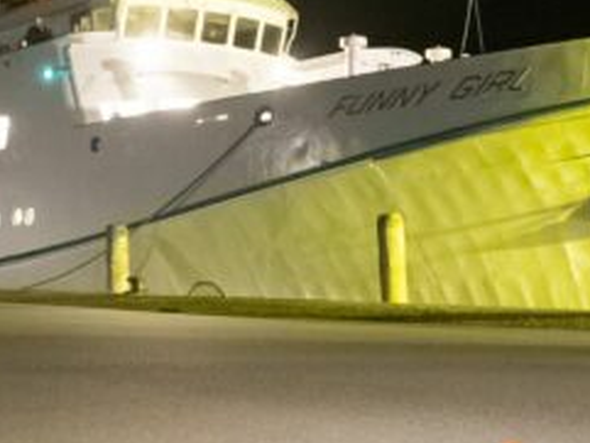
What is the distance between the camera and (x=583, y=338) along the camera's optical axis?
12368 mm

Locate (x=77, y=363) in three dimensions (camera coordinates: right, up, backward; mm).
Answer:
(-2031, -1323, -10964)

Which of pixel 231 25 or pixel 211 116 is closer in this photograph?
pixel 211 116

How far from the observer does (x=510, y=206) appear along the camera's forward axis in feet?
49.3

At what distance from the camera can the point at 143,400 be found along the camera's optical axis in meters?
8.71

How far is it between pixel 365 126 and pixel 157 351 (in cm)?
553

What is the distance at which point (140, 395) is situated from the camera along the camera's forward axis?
8.96 meters

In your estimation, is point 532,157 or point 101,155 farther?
point 101,155

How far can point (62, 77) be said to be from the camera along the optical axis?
21032 millimetres

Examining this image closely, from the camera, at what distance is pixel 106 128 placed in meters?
19.9

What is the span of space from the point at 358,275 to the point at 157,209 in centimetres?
404

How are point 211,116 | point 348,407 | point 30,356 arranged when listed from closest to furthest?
1. point 348,407
2. point 30,356
3. point 211,116

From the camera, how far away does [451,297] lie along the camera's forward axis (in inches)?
631

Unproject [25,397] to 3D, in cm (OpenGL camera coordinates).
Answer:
(-205, -134, -897)

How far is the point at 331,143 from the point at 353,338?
440 cm

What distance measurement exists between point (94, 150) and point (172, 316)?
5.25 meters

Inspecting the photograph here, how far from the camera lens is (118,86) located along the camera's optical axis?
21.3m

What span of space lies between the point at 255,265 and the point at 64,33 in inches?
298

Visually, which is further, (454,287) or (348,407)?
(454,287)

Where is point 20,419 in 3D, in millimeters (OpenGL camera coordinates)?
(-1858, -1343, -7968)

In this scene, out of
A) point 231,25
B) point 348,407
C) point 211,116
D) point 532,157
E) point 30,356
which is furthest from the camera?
point 231,25

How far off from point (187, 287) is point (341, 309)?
177 inches

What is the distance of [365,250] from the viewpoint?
54.2 ft
